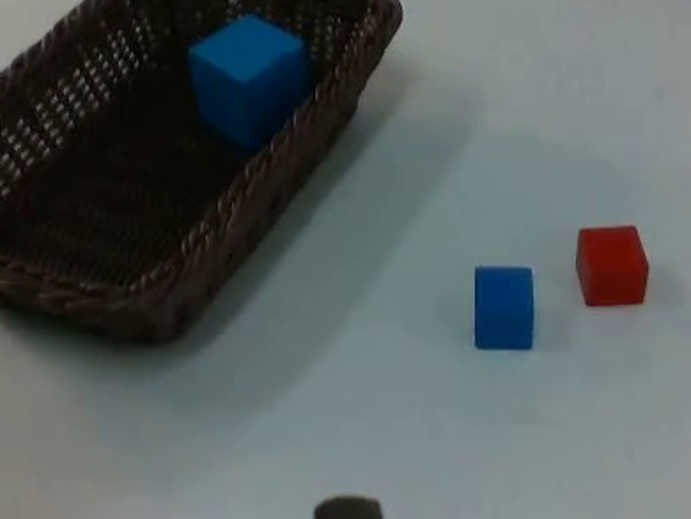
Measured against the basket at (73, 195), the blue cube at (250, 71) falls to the right in the image.
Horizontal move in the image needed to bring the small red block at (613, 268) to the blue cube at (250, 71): left.
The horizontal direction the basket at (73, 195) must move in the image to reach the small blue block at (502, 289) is right.
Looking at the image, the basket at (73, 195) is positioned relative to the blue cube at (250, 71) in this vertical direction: down.
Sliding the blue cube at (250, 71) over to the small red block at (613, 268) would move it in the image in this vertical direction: down.
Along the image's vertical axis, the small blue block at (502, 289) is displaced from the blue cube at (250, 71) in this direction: down.
